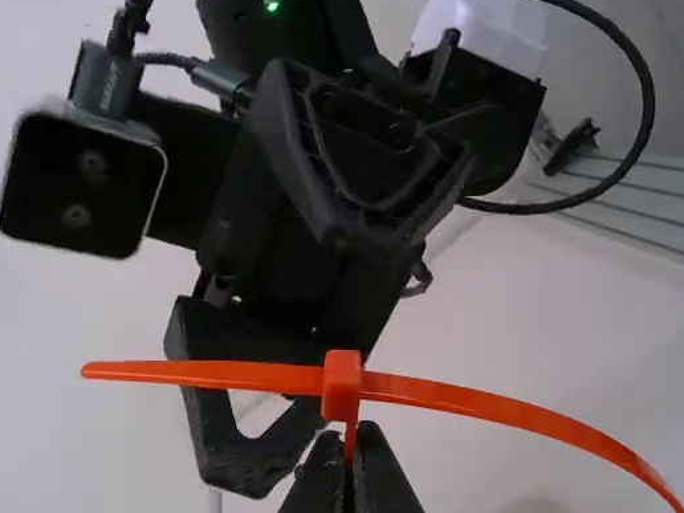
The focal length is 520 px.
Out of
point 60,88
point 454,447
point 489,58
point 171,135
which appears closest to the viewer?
point 171,135

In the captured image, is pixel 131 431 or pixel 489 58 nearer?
pixel 489 58

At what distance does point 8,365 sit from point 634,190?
0.82 meters

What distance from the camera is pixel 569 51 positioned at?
83.8 centimetres

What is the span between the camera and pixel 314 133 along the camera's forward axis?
0.12m

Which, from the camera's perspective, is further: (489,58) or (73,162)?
(489,58)

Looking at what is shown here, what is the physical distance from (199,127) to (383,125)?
2.59 inches

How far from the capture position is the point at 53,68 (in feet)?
2.42

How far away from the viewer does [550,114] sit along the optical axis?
2.820 ft

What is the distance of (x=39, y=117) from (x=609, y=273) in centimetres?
62.4

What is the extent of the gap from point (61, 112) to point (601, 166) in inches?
29.57

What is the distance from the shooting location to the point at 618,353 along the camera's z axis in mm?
522

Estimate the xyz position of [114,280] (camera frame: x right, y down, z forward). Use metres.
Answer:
(-0.367, 0.039, 0.836)

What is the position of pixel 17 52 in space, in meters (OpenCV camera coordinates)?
(-0.452, -0.285, 0.725)

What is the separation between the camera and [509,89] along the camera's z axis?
10.01 inches

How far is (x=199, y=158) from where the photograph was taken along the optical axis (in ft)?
0.60

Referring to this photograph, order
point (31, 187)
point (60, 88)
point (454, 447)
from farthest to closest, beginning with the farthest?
point (60, 88) > point (454, 447) > point (31, 187)

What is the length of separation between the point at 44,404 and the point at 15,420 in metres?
0.06

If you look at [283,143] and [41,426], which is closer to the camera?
[283,143]

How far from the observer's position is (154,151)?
16.5 cm

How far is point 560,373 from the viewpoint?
21.73 inches

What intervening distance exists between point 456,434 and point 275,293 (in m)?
0.47

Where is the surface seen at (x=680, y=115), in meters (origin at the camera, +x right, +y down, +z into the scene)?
(0.638, -0.265, 0.962)
